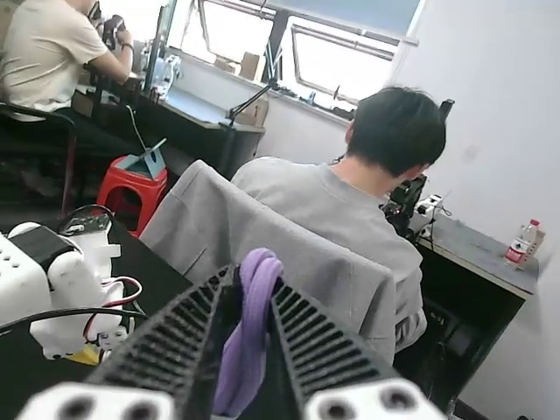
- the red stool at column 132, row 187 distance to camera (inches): 72.6
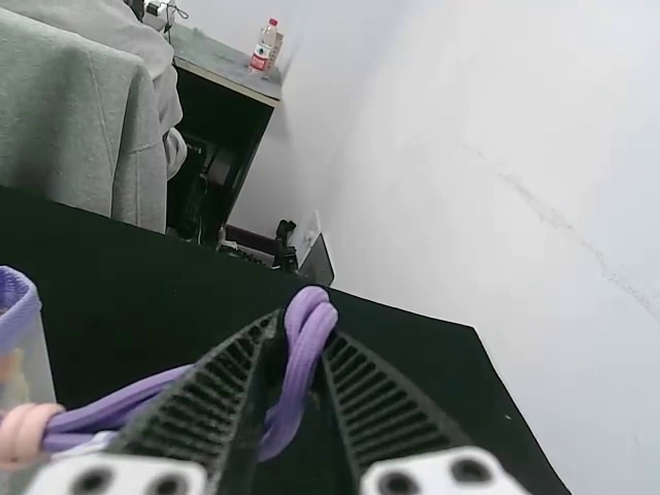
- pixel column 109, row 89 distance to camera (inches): 24.4
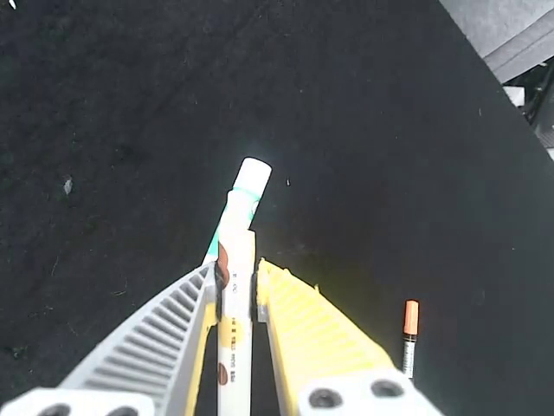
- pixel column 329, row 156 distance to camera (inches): 11.8
